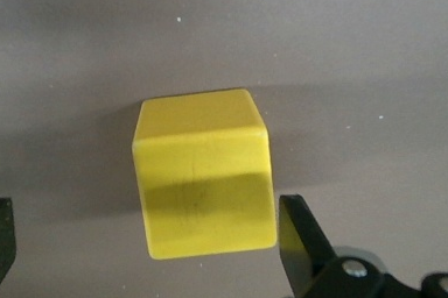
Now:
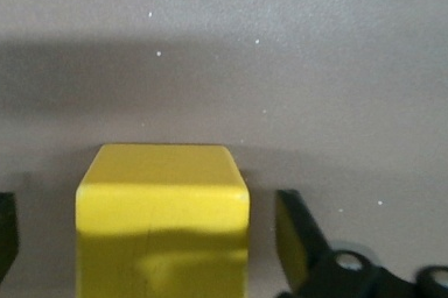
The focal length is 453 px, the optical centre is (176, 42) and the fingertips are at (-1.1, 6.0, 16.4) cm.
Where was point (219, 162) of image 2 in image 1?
[241, 105]
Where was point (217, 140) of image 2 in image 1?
[238, 83]
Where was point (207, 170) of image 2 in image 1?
[231, 114]
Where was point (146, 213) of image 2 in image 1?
[189, 156]
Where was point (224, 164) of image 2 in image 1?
[246, 107]
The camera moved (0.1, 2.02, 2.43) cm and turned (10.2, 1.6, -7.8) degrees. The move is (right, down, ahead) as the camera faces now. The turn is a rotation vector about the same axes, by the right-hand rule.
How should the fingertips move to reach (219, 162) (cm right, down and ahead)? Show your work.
Match in image 1: (241, 105)
Lens distortion: small
Without the rotation = (241, 105) rotated by (-10.2, -1.6, 7.8) degrees = (216, 197)
Disparity in y = 197 - 162 = 35 px
Pixels from centre = 197 - 42 = 155 px
Depth = (focal length * move down - pixels from centre * move ahead) / disparity = (453 * 2.02 - 155 * 2.43) / 35 = (915.06 - 376.65) / 35 = 538.41 / 35 = 15.4 cm
Right of the camera = (x - centre x) * depth / focal length = (219 - 176) * 15.4 / 453 = 1.5 cm
Down from the camera = (y - centre y) * depth / focal length = (162 - 42) * 15.4 / 453 = 4.1 cm
Offset = (right, down, depth) - fingertips = (1.5, 4.1, 15.4) - (-1.1, 6.0, 16.4) = (2.6, -1.9, -1.0) cm
Is that point where the fingertips would close? no
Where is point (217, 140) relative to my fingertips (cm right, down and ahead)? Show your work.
Match in image 1: (238, 83)
Lens distortion: small
Without the rotation = (238, 83) rotated by (-10.2, -1.6, 7.8) degrees = (215, 174)
Disparity in y = 174 - 140 = 34 px
Pixels from centre = 174 - 42 = 132 px
Depth = (focal length * move down - pixels from centre * move ahead) / disparity = (453 * 2.02 - 132 * 2.43) / 34 = (915.06 - 320.76) / 34 = 594.3 / 34 = 17.5 cm
Right of the camera = (x - centre x) * depth / focal length = (217 - 176) * 17.5 / 453 = 1.6 cm
Down from the camera = (y - centre y) * depth / focal length = (140 - 42) * 17.5 / 453 = 3.8 cm
Offset = (right, down, depth) - fingertips = (1.6, 3.8, 17.5) - (-1.1, 6.0, 16.4) = (2.7, -2.2, 1.1) cm
Is that point where the fingertips would close? no
